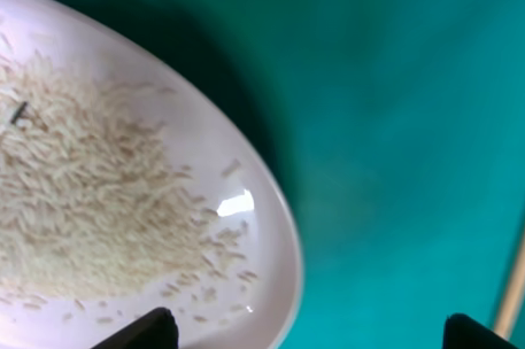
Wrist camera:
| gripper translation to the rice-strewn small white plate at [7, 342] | 140 millimeters to the left / 64 millimeters down / 53 millimeters forward |
